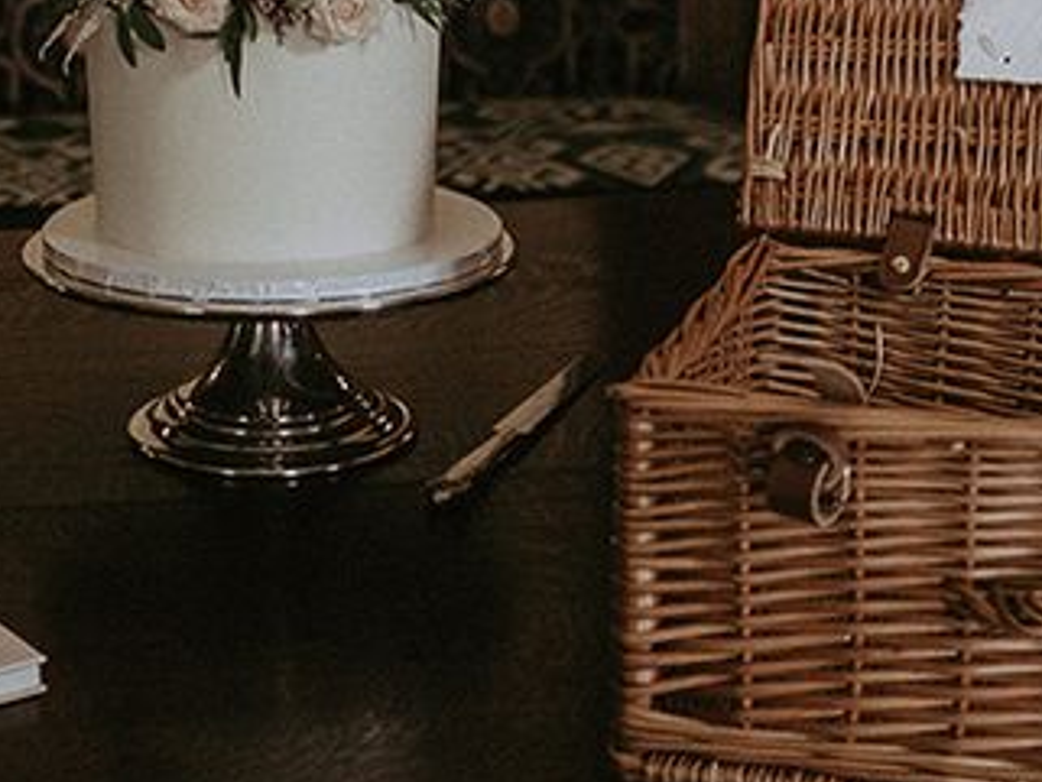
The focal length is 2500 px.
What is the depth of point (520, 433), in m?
1.827
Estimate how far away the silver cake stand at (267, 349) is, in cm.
177.9
